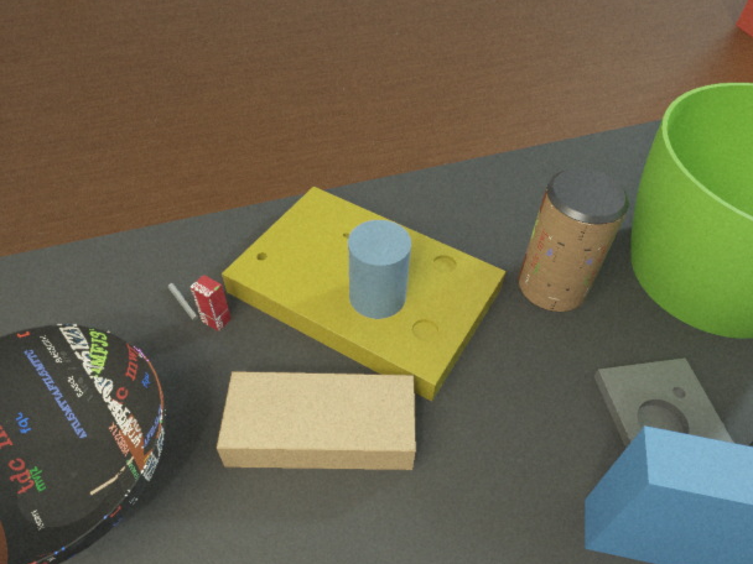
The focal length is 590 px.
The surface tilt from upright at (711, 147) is 9 deg.
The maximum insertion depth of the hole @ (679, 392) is 0.5 centimetres.
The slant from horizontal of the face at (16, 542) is 42 deg.
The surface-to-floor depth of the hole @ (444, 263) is 0.4 centimetres.
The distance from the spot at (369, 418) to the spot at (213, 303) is 16.6 centimetres.
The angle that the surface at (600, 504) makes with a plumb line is 0 deg.
